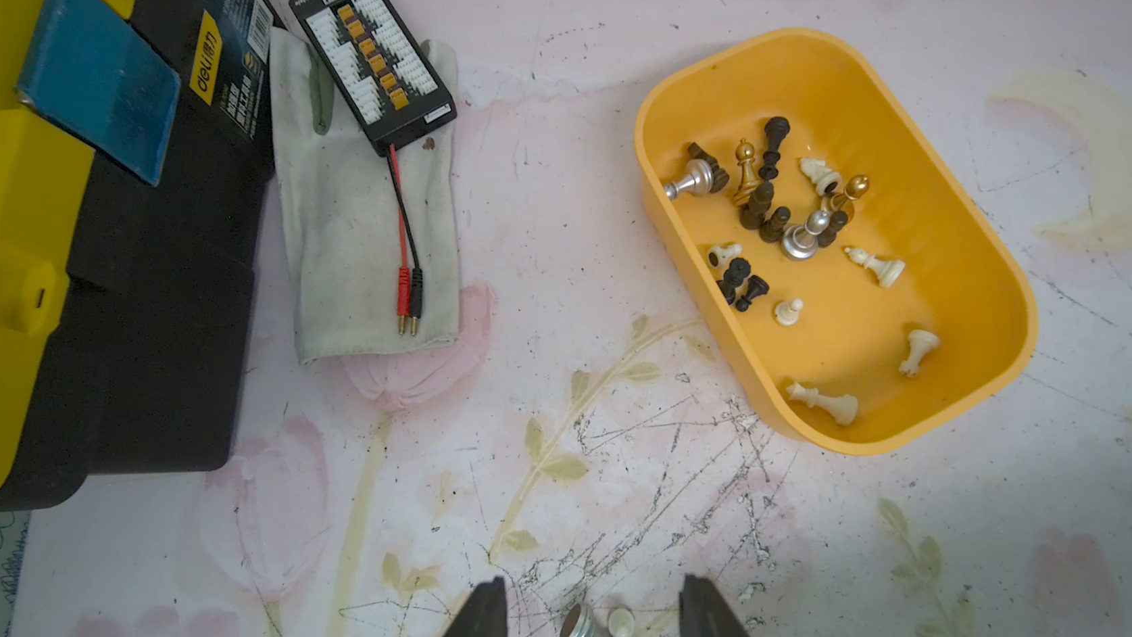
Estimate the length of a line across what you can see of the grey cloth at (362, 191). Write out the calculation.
Real size ~ 11.9 cm
Edge pixels: (280, 196), (450, 187)
Size in the image = sqrt((450 - 280)**2 + (196 - 187)**2) = 170 px
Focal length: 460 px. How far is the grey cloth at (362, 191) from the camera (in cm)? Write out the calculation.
Depth = focal length * real size / size in the image = 460 * 11.9 / 170 = 32.2 cm
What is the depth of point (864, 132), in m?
0.307
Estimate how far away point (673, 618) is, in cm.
27.5
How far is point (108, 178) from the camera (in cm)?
20.9
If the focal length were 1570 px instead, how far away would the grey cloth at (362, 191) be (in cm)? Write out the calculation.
Depth = focal length * real size / size in the image = 1570 * 11.9 / 170 = 109.9 cm
